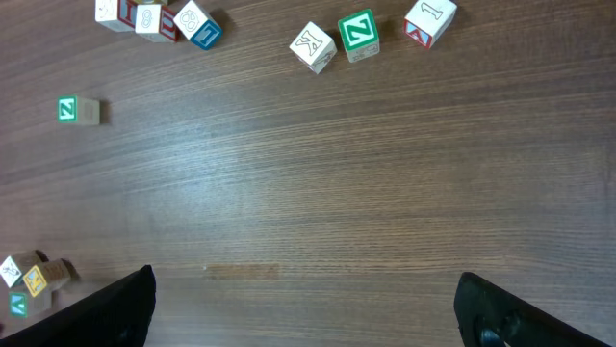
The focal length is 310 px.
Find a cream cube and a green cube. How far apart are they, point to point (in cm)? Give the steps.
Cream cube: pixel (313, 46), depth ≈ 28.0 cm
Green cube: pixel (358, 25), depth ≈ 27.0 cm
Offset in the image plane ≈ 4.1 cm
Depth offset = 28.0 − 27.0 = 1.0 cm
Total distance = √(offset in the image plane² + depth offset²) = √(4.1² + 1.0²) = 4.2 cm
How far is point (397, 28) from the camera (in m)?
0.290
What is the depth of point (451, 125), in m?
0.279
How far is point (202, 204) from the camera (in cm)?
34.4
